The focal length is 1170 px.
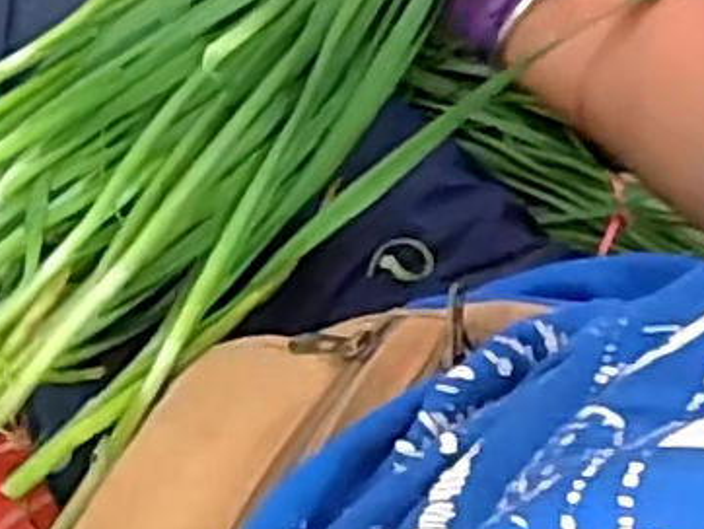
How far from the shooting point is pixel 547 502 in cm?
20.1

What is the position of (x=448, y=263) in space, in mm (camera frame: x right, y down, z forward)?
(33, 0, 434)

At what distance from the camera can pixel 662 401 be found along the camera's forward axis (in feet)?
0.717

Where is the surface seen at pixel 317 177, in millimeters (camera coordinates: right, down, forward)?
(-13, -31, 437)

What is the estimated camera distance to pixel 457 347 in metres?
0.328

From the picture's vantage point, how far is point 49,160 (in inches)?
15.06

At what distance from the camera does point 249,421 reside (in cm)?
31.4

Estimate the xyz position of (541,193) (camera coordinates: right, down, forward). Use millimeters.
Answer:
(128, -47, 856)

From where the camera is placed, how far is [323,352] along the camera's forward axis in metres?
0.332

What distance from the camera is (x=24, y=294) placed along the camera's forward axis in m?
0.361

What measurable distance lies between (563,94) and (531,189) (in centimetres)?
39.6

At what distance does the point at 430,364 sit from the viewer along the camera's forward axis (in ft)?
1.044

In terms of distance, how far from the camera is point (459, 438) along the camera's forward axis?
28.3 centimetres
